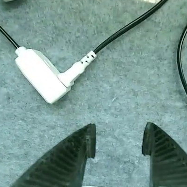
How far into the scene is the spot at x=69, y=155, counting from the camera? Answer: 10.3cm
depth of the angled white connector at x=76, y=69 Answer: 18.7cm
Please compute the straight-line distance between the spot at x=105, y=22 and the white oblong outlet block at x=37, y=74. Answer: 7.8cm
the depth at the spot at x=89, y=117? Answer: 21.2cm
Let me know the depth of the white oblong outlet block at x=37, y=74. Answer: 18.3cm
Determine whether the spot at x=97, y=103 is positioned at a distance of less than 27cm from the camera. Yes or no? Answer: Yes
